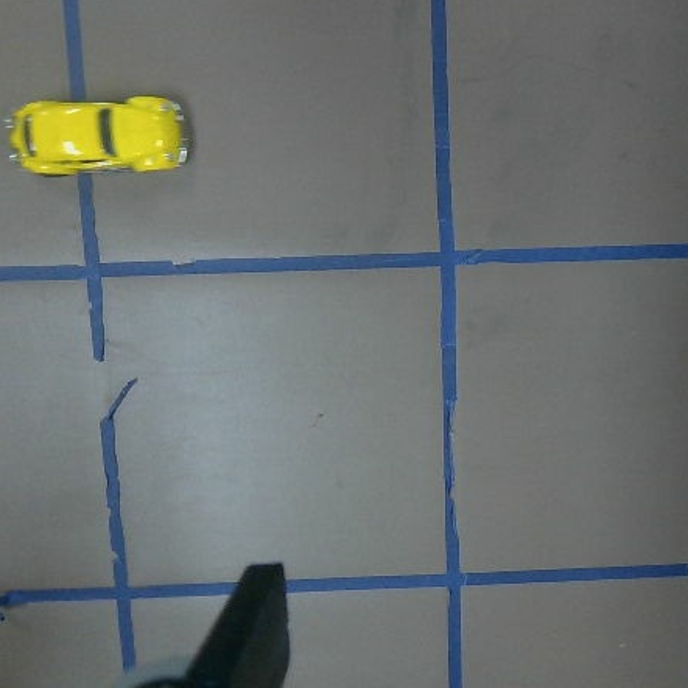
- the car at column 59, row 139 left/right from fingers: 26.4 cm to the left
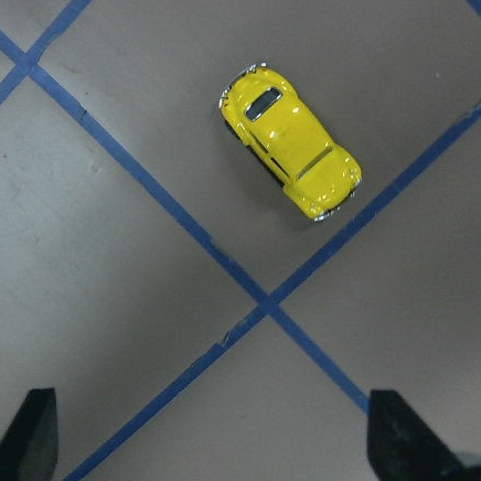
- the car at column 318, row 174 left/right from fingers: 8.3 cm to the right
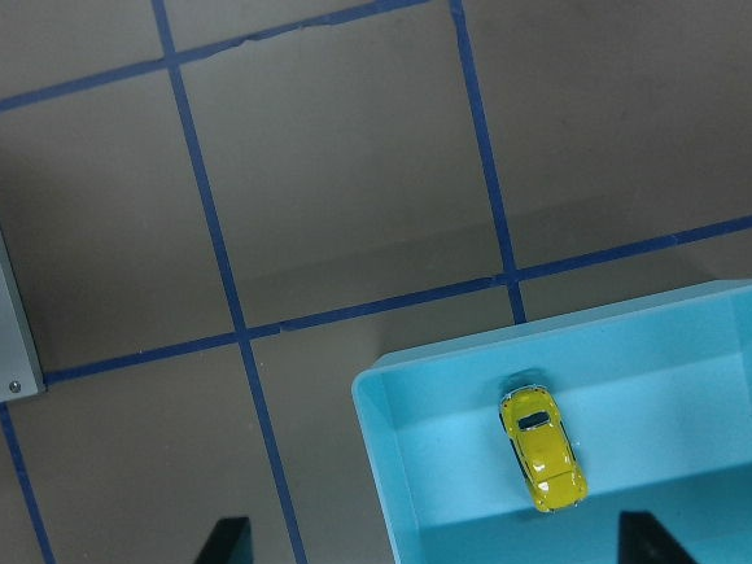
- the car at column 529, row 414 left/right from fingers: 10.5 cm to the right
